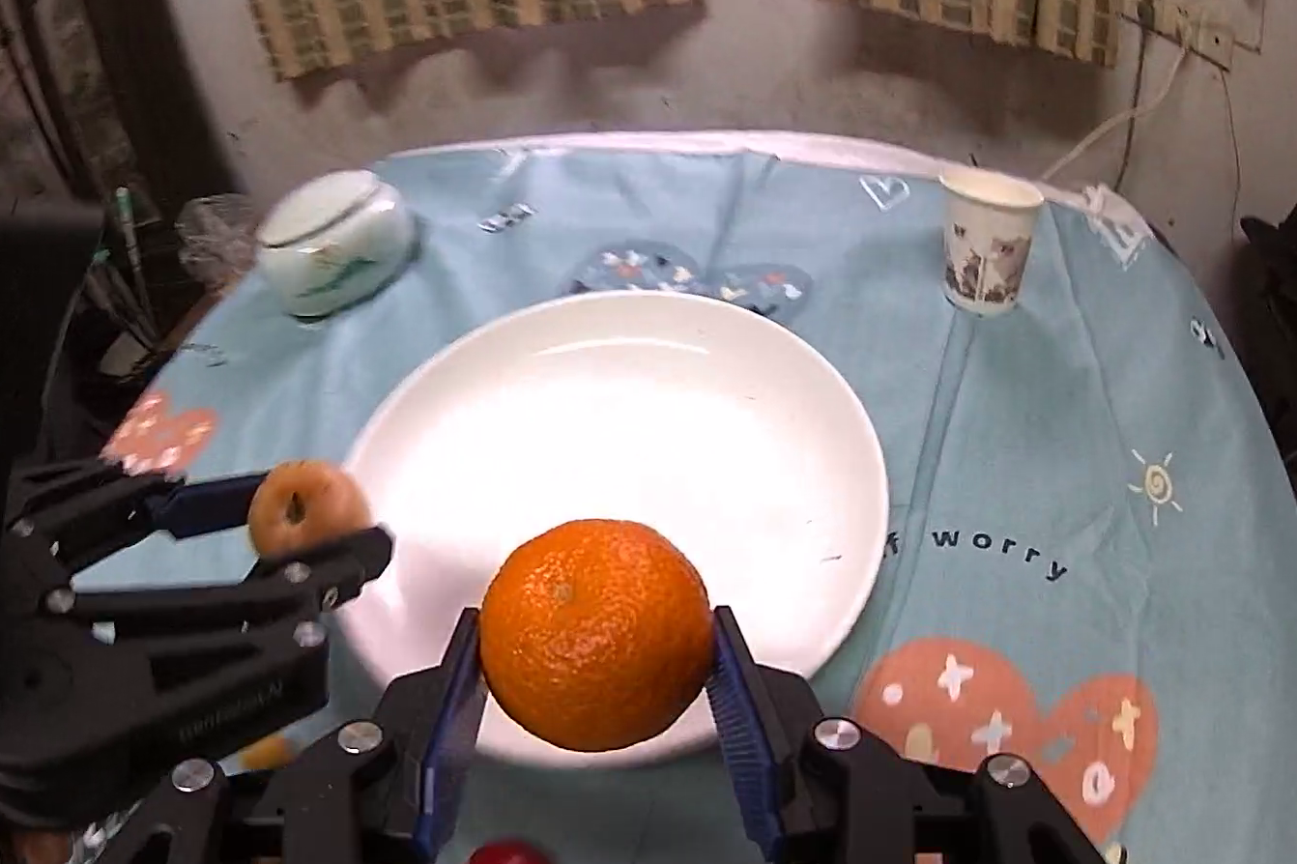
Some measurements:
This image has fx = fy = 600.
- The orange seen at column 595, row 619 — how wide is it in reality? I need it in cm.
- Probably around 4.1 centimeters.
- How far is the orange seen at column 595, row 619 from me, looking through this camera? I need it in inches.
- Its depth is about 3.7 inches.
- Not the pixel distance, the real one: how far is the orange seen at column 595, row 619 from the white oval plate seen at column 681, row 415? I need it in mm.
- My estimate is 218 millimeters.
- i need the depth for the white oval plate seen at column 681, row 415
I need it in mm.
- About 301 millimeters.
